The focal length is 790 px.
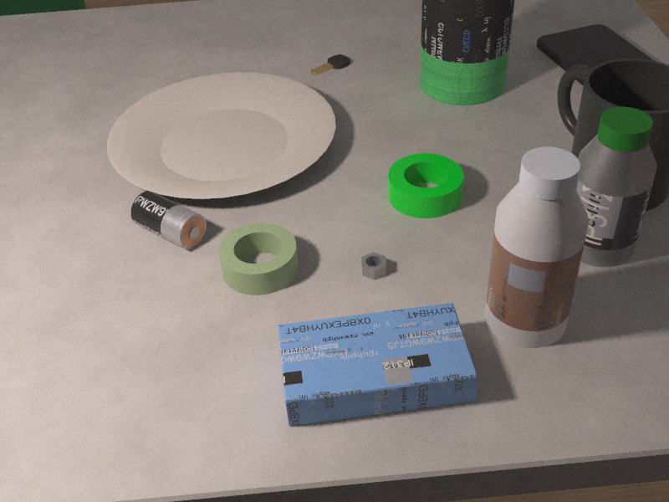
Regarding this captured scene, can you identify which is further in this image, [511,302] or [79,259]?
[79,259]

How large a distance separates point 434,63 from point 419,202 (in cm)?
16.7

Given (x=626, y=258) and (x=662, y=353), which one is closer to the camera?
(x=662, y=353)

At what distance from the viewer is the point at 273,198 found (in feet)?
1.956

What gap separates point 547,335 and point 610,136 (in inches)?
4.90

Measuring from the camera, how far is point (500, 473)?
0.418 metres

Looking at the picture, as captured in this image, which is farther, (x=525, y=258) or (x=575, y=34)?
(x=575, y=34)

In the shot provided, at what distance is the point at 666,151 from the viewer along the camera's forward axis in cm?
53.2

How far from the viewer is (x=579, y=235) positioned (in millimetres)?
424

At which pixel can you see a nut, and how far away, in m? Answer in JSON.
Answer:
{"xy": [374, 261], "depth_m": 0.533}

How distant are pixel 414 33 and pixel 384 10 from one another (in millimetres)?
63

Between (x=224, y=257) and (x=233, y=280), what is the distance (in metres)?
0.017

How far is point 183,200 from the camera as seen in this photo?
60.0 cm

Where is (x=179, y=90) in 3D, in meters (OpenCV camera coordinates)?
(-0.137, -0.141, 0.694)

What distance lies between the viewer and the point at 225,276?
1.721 ft

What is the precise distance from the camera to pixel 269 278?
1.678 feet

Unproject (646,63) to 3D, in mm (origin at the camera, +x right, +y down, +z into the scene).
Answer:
(221, -133, 559)

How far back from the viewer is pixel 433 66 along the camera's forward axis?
67.2 centimetres

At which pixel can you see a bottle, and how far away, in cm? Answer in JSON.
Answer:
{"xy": [615, 185], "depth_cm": 48.0}
